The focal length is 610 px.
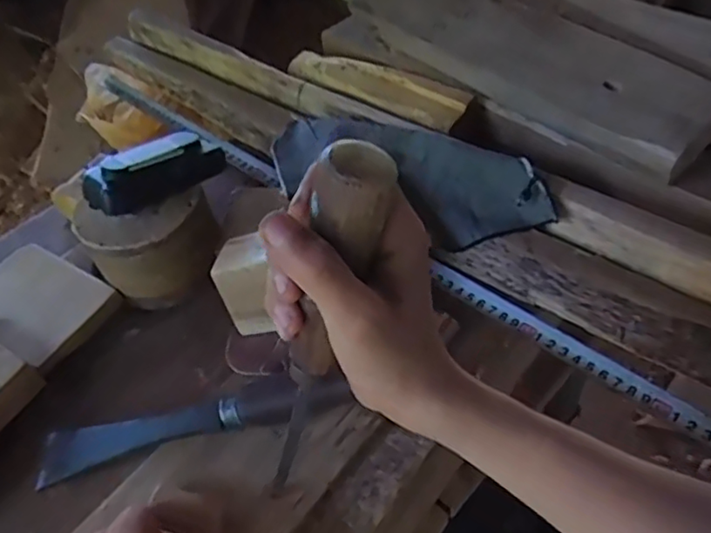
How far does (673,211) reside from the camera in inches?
19.11

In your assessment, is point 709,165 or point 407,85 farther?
point 407,85

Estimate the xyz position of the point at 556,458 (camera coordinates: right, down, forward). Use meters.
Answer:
(0.089, 0.085, 0.270)

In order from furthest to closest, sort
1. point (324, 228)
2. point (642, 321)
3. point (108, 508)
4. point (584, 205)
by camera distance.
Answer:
point (584, 205) > point (642, 321) > point (108, 508) > point (324, 228)

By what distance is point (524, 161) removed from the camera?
47.3cm

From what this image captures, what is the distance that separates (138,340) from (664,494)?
0.376m

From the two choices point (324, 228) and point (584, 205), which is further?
point (584, 205)

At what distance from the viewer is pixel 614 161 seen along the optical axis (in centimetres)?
49.0

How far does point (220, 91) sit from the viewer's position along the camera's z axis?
25.55 inches

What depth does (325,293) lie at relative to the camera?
0.717ft

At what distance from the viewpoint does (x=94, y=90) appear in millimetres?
732

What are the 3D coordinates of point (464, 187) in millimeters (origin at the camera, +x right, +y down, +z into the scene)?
(88, -64, 491)

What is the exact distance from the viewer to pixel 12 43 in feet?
7.051

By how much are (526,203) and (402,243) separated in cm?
25.5

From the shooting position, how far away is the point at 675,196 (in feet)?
1.553

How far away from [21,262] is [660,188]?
20.94 inches

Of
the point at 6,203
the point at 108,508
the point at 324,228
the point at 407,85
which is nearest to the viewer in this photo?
the point at 324,228

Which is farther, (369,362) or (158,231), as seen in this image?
(158,231)

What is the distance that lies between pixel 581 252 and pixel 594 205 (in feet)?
0.120

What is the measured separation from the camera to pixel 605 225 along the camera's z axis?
1.475ft

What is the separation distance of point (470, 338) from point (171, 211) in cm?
24.4

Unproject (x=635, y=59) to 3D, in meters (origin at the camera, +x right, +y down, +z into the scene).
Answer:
(0.232, -0.171, 0.502)

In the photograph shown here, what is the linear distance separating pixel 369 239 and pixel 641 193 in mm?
354
